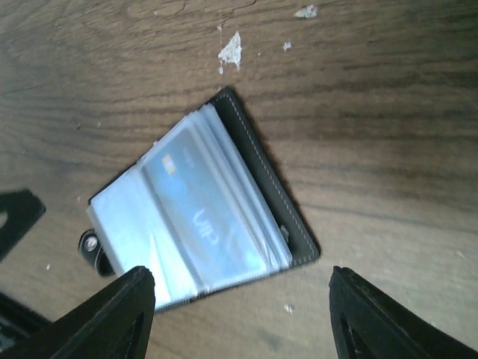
After a horizontal flip of the image, would the blue credit card seen at <216, 242> sit on the right side of the silver snap?
no
If a plate must go to the right of both the blue credit card seen at <216, 242> and the silver snap in the image, which one must it go beside, the blue credit card seen at <216, 242> or the silver snap?
the blue credit card
